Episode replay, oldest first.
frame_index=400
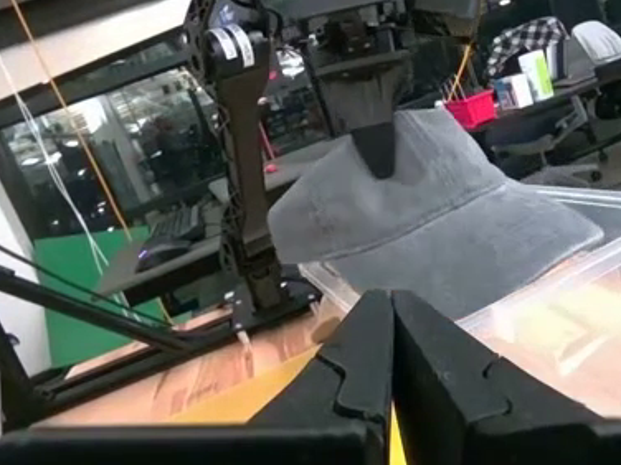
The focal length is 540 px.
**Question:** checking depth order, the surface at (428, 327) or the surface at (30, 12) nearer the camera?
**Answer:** That's the surface at (428, 327).

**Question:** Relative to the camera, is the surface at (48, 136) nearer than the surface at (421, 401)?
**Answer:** No.

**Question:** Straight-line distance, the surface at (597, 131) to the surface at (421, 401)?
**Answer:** That's roughly 387.7 cm.

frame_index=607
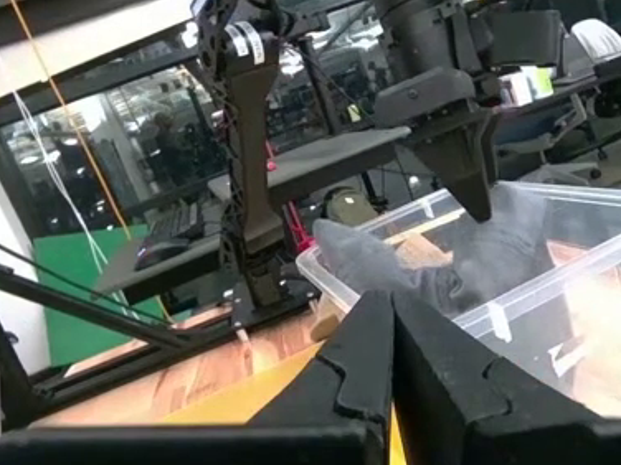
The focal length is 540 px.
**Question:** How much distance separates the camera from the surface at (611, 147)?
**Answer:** Roughly 358.8 cm from the viewpoint.

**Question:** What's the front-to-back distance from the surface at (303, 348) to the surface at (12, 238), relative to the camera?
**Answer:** The gap is 240.1 cm.

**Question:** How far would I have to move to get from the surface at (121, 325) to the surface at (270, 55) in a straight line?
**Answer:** It's about 43.5 cm.

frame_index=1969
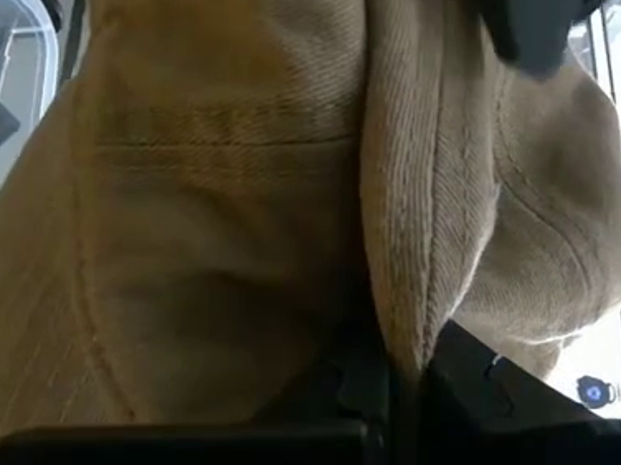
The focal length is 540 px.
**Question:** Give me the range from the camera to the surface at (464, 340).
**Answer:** That's 7.9 cm.

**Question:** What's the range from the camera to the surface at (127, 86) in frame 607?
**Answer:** It's 330.8 cm away.

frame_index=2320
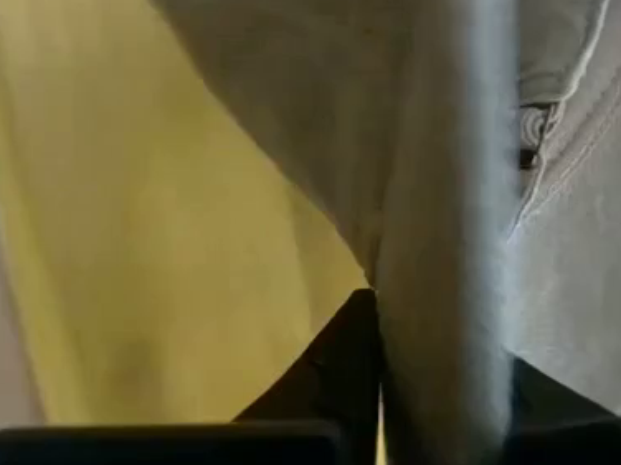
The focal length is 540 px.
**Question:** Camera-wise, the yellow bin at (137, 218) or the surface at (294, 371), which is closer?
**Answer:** Pretty sure it's the surface at (294, 371).

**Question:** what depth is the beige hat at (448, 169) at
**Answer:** Its depth is about 7.3 cm.

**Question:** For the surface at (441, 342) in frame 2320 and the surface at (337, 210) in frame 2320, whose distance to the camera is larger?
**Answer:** The farther one is the surface at (337, 210) in frame 2320.

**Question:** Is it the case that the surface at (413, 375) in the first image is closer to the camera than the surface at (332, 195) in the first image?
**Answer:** Yes.

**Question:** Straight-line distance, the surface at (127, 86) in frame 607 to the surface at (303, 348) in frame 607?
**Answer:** About 305.4 cm apart.

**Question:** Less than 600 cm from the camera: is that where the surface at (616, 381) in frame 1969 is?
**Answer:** Yes.

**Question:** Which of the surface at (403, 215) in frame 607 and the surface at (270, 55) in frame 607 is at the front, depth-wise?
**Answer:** The surface at (403, 215) in frame 607, it seems.

